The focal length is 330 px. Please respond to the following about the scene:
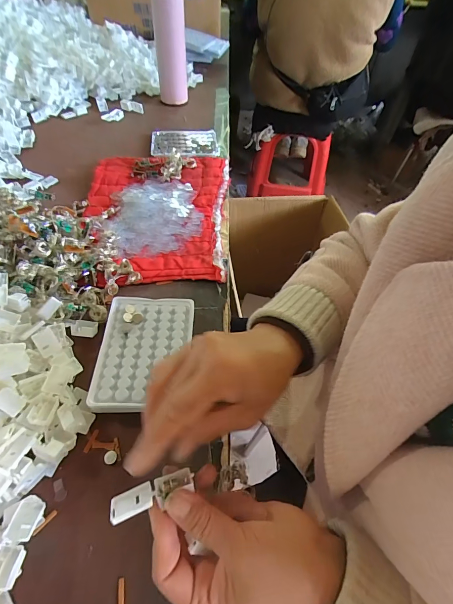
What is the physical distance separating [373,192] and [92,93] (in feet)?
5.696

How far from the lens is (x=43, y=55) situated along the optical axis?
72.0 centimetres

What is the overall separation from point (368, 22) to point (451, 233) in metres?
1.303

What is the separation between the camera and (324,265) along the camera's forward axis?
0.342m

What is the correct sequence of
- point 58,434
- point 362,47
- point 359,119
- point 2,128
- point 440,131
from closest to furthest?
point 58,434 → point 2,128 → point 362,47 → point 440,131 → point 359,119

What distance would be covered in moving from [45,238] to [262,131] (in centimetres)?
119.1

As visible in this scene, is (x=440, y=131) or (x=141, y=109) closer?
(x=141, y=109)

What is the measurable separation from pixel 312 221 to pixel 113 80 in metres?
0.644

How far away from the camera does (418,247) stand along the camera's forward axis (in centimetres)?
21.6

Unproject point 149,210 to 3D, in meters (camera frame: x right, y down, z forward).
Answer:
(-0.118, -0.140, 0.498)

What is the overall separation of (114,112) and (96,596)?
0.804 metres

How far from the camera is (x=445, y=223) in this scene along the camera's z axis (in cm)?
20.5

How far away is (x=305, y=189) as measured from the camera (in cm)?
162.3

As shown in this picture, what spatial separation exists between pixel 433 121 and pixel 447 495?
5.721ft

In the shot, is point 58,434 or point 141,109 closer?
point 58,434

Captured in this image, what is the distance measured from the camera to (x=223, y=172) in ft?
1.965

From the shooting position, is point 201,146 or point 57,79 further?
point 57,79

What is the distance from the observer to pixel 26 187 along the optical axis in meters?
0.545

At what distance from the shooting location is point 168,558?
0.693ft

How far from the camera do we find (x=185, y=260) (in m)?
0.452

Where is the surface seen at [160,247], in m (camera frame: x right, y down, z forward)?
(-0.096, -0.078, 0.470)

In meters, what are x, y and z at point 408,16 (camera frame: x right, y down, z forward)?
(0.861, -1.349, 1.539)

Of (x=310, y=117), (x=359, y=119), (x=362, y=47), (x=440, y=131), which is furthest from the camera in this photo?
(x=359, y=119)
